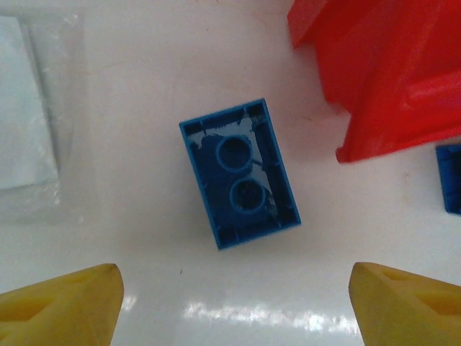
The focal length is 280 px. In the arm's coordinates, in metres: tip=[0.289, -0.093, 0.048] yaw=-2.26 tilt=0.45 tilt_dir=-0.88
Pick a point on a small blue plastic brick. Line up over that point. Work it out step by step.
Small blue plastic brick: pixel (231, 143)
Going straight down, the gripper lands at: (228, 251)
Offset right in the picture ~ 0.000 m
Offset up in the picture ~ 0.045 m
Picture right, in the arm's axes = (cos(yaw), sin(yaw)) = (cos(-2.26), sin(-2.26)) = (-0.636, -0.772)
Picture up, in the arm's axes = (-sin(yaw), cos(yaw)) = (0.772, -0.636)
Move = offset right * picture right + offset up * picture up = 0.000 * (-0.636, -0.772) + 0.045 * (0.772, -0.636) = (0.035, -0.029) m
New position = tip + move = (0.289, -0.093) + (0.035, -0.029) = (0.324, -0.122) m
Length of the move = sqrt(0.035**2 + (-0.029)**2) = 0.045 m
Lined up to begin with (within 0.02 m)? 0.045 >= 0.02, so no
